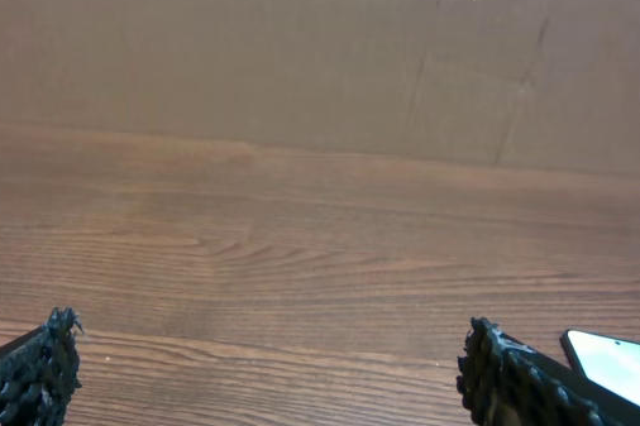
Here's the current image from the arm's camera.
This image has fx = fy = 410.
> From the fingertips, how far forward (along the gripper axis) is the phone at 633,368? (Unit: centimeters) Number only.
14.1
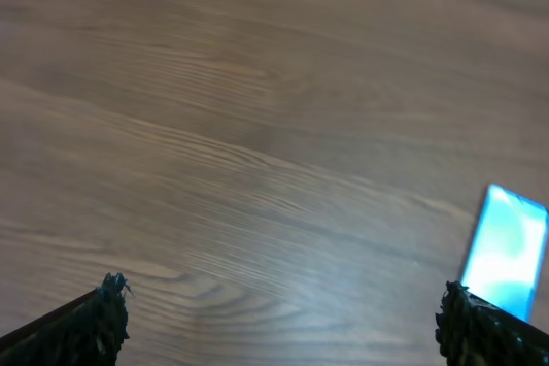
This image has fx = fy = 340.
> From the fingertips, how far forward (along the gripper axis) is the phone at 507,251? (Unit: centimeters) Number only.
23.7
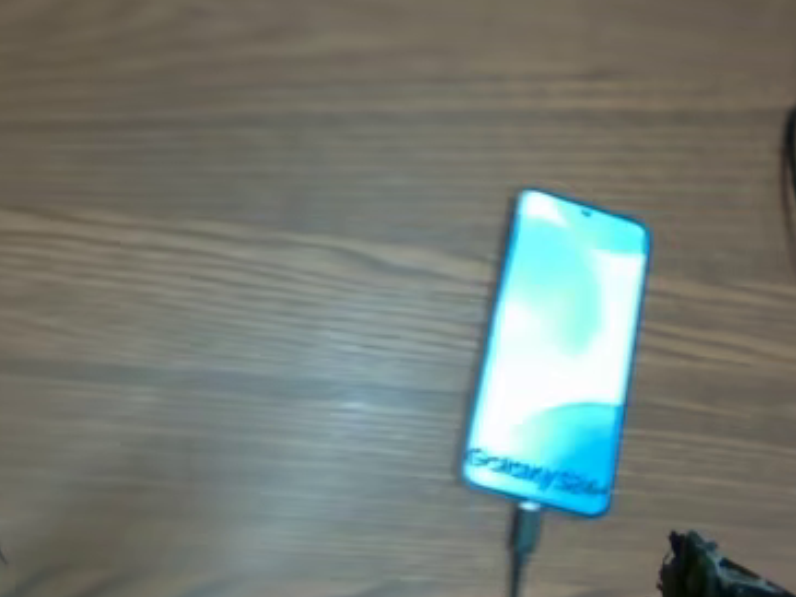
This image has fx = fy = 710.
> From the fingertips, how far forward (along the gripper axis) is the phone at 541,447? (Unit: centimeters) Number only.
21.4
